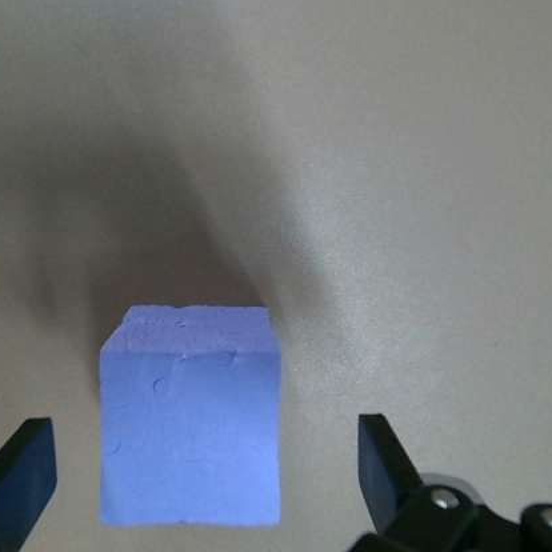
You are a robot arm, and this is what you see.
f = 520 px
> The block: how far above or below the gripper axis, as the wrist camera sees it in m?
Up by 0.015 metres.
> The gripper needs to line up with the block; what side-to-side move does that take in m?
Left by 0.006 metres.
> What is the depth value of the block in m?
0.164 metres.
